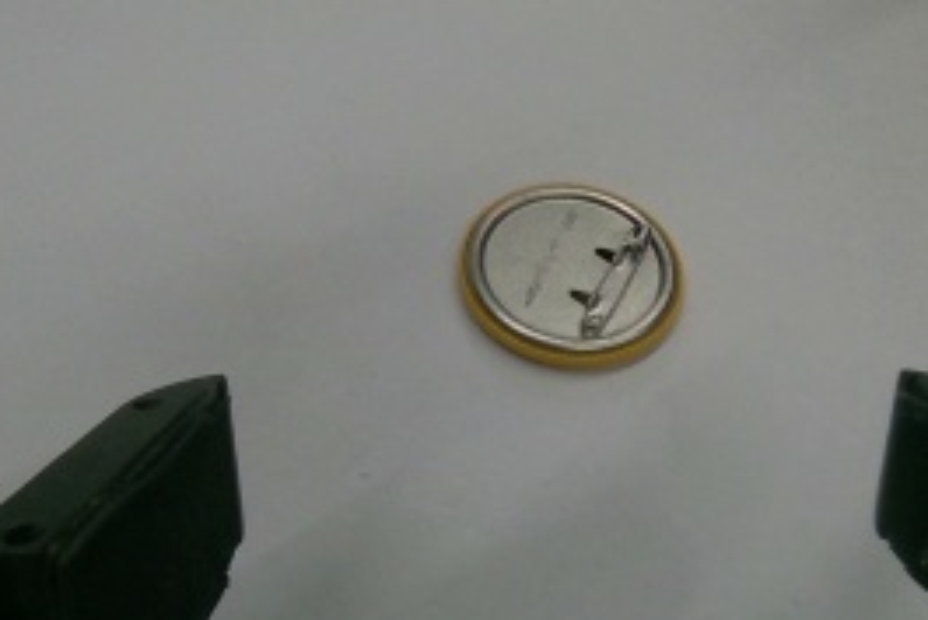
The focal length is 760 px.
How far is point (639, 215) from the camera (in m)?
0.158
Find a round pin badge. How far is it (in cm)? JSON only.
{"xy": [569, 264], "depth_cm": 15.3}
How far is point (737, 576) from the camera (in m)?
0.123
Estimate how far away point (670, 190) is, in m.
0.168
